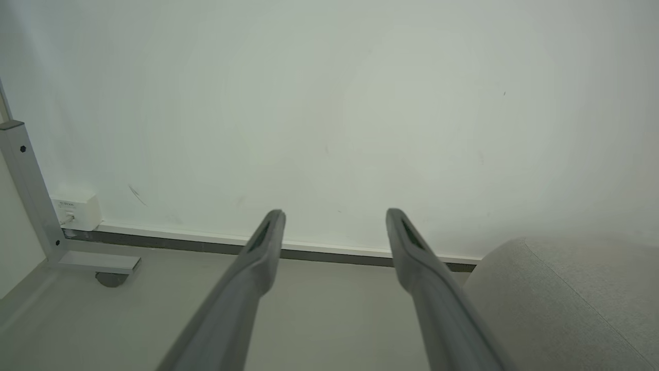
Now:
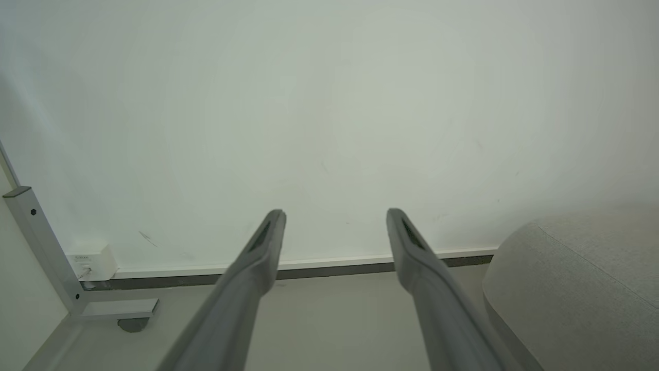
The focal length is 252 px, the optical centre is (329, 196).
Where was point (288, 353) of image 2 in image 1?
[263, 329]
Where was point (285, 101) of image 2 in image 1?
[300, 78]
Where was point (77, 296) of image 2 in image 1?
[57, 242]
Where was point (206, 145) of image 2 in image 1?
[212, 109]
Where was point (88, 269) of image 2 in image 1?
[72, 216]
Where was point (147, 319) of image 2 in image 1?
[126, 276]
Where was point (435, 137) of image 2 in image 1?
[442, 141]
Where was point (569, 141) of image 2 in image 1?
[568, 168]
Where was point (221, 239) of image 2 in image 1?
[212, 208]
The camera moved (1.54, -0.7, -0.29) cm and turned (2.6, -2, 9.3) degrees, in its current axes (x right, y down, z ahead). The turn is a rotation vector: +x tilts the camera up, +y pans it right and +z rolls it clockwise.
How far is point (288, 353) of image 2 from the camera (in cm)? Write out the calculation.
Match in image 1: (263, 329)
Lens distortion: small
With the camera's turn undone = (263, 329) rotated by (-2.6, 2, -9.3) degrees = (294, 351)
Disparity in x = 294 − 288 = 6 px, too small to triangulate
Depth by eye ≈ 58.6 cm
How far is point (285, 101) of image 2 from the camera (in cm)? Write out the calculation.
Match in image 1: (300, 78)
Lens distortion: small
With the camera's turn undone = (300, 78) rotated by (-2.6, 2, -9.3) degrees = (292, 97)
Disparity in x = 292 − 285 = 7 px, too small to triangulate
Depth by eye ≈ 56.7 cm
